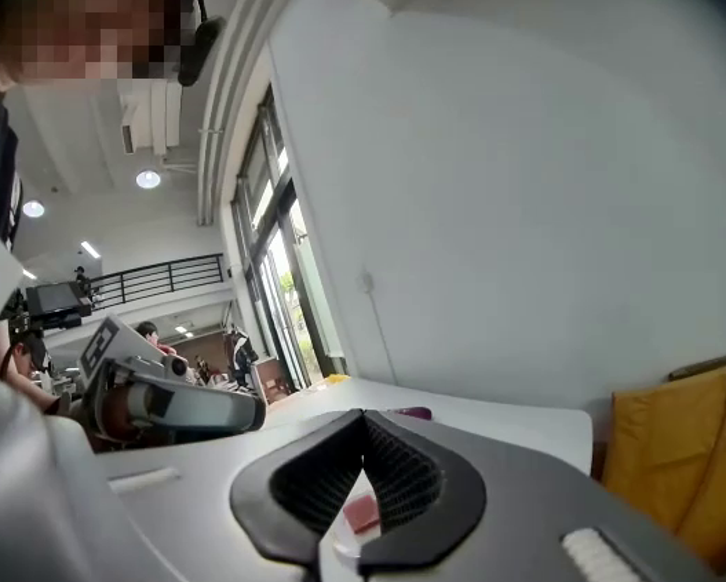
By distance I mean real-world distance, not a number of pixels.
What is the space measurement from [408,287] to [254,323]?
3463 millimetres

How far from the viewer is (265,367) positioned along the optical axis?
283.7cm

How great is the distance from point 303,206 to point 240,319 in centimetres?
323.0

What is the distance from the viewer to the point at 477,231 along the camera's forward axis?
1.969ft

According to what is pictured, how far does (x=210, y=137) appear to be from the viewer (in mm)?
2520

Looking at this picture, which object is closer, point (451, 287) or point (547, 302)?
point (547, 302)

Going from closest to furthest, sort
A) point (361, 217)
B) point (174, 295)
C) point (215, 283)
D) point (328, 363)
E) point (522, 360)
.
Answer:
point (522, 360) < point (361, 217) < point (328, 363) < point (174, 295) < point (215, 283)

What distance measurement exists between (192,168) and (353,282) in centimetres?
431.8

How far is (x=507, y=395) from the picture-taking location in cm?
57.1

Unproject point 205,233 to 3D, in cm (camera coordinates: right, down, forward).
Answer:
(-327.1, -124.7, 372.3)

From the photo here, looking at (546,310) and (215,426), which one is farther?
(546,310)

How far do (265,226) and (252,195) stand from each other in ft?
4.38

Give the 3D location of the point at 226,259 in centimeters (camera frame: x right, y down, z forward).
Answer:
(-263.4, -63.4, 362.4)

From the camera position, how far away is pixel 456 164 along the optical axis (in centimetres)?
60.4

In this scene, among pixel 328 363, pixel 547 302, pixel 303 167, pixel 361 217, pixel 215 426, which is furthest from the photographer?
pixel 328 363

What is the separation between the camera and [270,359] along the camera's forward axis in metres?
2.94

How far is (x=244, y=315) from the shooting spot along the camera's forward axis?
341.1 centimetres

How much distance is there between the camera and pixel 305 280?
2.08 meters

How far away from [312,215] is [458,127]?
94.5 centimetres

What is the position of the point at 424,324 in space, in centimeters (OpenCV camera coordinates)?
(24.7, 13.3, 80.0)

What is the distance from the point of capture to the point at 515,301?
541 mm

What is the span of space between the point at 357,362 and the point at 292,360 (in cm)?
200.5
